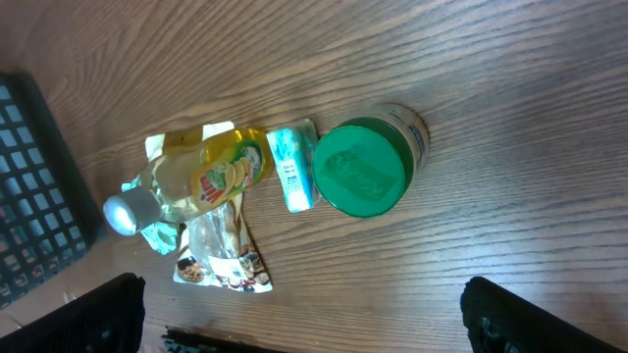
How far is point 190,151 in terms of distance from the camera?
277 mm

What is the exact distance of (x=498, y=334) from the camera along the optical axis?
0.259 ft

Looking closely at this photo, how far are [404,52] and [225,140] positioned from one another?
0.572 feet

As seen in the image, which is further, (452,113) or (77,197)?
(77,197)

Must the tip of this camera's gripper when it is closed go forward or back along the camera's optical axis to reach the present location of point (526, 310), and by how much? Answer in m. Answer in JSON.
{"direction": "back", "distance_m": 0.024}

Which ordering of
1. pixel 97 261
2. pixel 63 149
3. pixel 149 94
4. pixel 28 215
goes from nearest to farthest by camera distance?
pixel 149 94 < pixel 28 215 < pixel 63 149 < pixel 97 261

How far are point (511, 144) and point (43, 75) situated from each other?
676mm

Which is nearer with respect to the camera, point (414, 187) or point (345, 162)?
point (345, 162)

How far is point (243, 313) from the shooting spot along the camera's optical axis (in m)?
0.479

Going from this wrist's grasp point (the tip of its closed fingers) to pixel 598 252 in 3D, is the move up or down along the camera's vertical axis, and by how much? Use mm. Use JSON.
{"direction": "down", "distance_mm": 22}

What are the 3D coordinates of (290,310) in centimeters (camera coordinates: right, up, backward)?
(-2.7, -18.0, -42.2)

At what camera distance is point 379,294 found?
0.343 metres

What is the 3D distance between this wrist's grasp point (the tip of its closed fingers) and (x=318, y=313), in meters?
0.334

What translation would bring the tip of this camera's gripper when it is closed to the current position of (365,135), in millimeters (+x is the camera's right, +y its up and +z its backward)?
(34, 59, -103)

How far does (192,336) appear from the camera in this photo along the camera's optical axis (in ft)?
1.878

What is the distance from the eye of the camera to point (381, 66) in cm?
26.0

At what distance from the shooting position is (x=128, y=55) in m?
0.406

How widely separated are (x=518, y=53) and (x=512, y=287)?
0.624 feet

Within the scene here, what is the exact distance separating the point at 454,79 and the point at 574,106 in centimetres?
7.7

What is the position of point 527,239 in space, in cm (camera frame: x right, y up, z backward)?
(17.2, -5.1, -25.1)

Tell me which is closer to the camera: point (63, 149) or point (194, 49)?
point (194, 49)

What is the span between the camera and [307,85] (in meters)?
0.299

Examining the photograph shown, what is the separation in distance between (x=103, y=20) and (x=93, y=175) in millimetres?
276

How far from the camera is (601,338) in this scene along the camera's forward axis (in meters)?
0.250

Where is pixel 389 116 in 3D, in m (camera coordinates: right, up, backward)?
(0.055, 0.042, -0.226)

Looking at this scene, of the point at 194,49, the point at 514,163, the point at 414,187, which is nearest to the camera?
the point at 514,163

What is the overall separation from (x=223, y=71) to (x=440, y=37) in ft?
0.715
